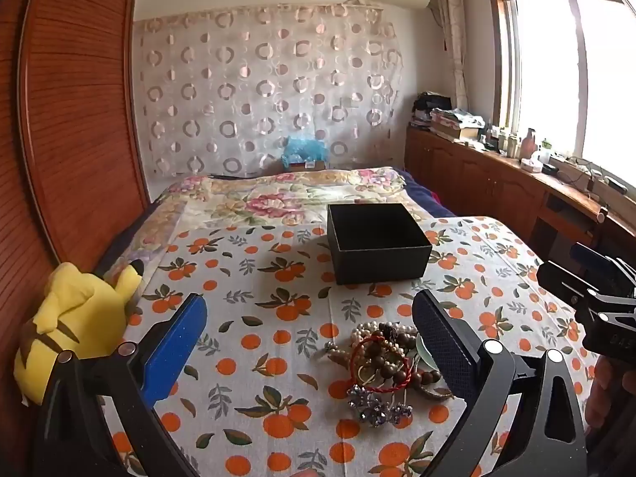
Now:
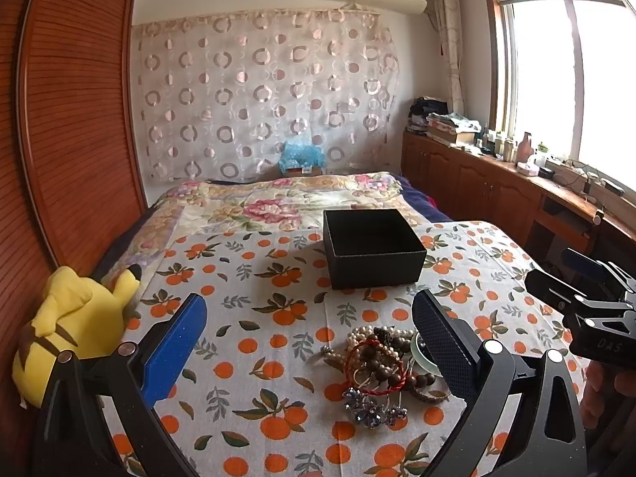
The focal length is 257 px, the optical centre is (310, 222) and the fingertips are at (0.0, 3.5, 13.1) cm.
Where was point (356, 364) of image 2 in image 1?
[360, 361]
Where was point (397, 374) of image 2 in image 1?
[402, 371]
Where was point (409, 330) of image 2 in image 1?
[414, 326]
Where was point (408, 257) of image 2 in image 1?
[413, 251]
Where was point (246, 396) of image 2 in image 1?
[248, 393]
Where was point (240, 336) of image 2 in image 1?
[243, 332]
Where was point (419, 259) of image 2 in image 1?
[424, 254]
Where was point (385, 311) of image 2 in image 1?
[390, 307]
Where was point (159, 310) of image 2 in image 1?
[161, 305]
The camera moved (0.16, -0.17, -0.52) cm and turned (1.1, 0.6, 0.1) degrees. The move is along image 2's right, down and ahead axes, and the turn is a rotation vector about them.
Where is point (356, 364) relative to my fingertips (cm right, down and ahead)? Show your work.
In image 1: (360, 361)
Lens distortion: too large to triangulate
Depth by eye ≈ 22.2 cm
Right of the camera ≈ 4.5 cm
Down from the camera ≈ 14.0 cm
From the fingertips = (right, down, depth) − fingertips = (4.5, 14.0, 22.2) − (0.0, 3.5, 13.1) = (4.5, 10.5, 9.1) cm
Between the fingers? no
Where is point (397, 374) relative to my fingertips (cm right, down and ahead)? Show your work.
In image 1: (402, 371)
Lens distortion: too large to triangulate
Depth by eye ≈ 19.8 cm
Right of the camera ≈ 8.2 cm
Down from the camera ≈ 14.2 cm
From the fingertips = (right, down, depth) − fingertips = (8.2, 14.2, 19.8) − (0.0, 3.5, 13.1) = (8.2, 10.7, 6.7) cm
Between the fingers? no
